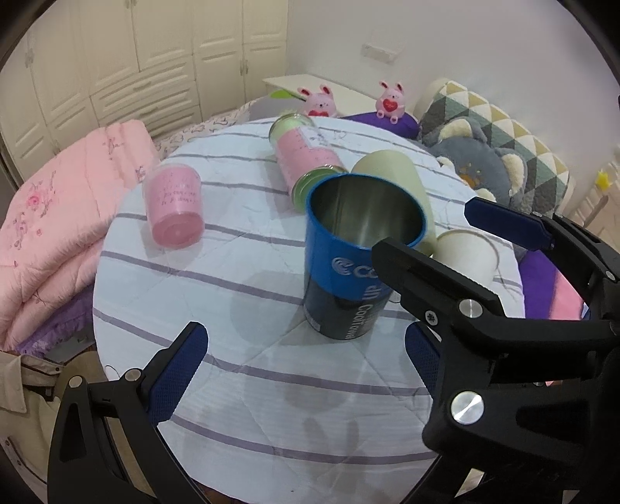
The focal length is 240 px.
**Question:** How far off is the surface at x=477, y=278 from whoever took this picture?
A) 58 millimeters
B) 159 millimeters
C) 96 millimeters
D) 263 millimeters
**Answer:** B

**Question:** Please report the distance between the lens and the surface at x=193, y=90.
A) 640 millimeters
B) 1336 millimeters
C) 2787 millimeters
**Answer:** B

**Question:** I want to know how far the surface at x=272, y=299 is from the camera.
A) 60 millimeters
B) 202 millimeters
C) 90 millimeters
D) 135 millimeters
**Answer:** B

**Question:** I'd like the distance from the camera to the surface at x=401, y=251.
A) 666 millimeters
B) 79 millimeters
C) 161 millimeters
D) 328 millimeters
**Answer:** B

**Question:** What distance separates the surface at x=243, y=265 from the camera?
A) 343 millimeters
B) 141 millimeters
C) 220 millimeters
**Answer:** C

